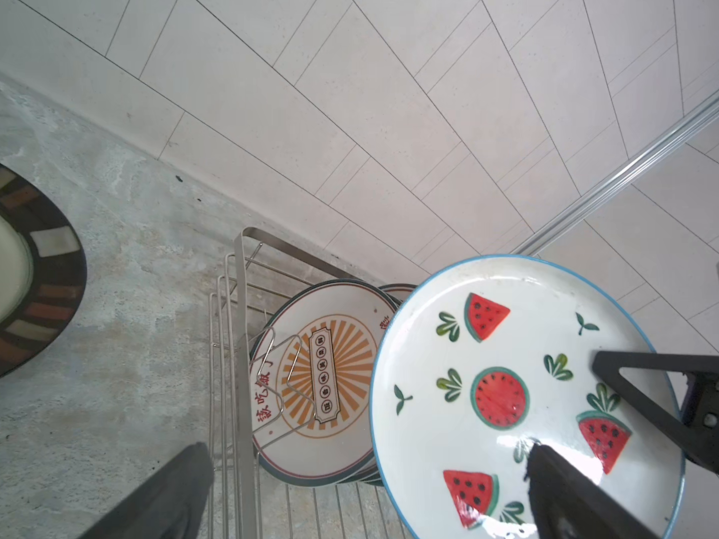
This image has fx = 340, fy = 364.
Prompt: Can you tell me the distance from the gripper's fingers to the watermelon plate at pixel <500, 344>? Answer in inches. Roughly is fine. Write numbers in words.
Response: Eight inches

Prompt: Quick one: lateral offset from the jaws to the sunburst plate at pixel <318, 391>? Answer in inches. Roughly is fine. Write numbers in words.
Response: Two inches to the left

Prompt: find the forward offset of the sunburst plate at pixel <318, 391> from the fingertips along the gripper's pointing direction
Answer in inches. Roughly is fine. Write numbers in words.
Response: Seven inches

